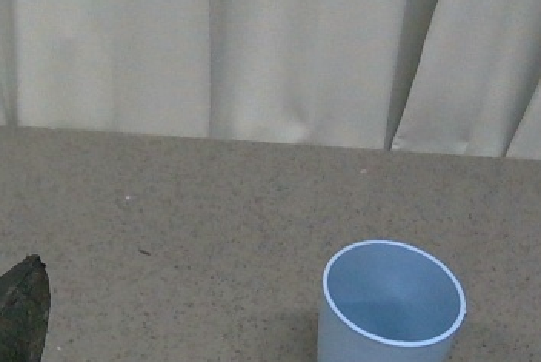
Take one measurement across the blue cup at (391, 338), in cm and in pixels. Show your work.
Physical size ≈ 7.5 cm
Edges: (318, 338), (452, 338)
Size in the image = 452 − 318 = 134 px
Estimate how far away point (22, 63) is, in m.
0.625
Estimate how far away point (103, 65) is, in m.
0.620
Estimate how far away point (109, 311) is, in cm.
44.9
